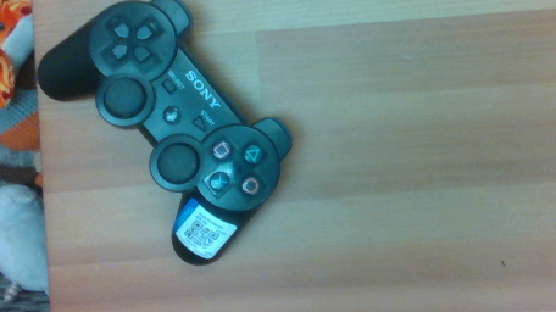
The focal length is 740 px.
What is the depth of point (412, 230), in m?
0.440
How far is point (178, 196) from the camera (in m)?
0.444
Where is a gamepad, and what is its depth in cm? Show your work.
Location: (129, 59)
Opposite edges: (91, 20), (252, 215)
Apparent span = √((252 − 91)² + (215 − 20)²) = 253 px
True span ≈ 13.9 cm
Depth = focal length × true span ÷ apparent span = 740 × 13.9 ÷ 253 = 40.7 cm
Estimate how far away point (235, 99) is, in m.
0.445
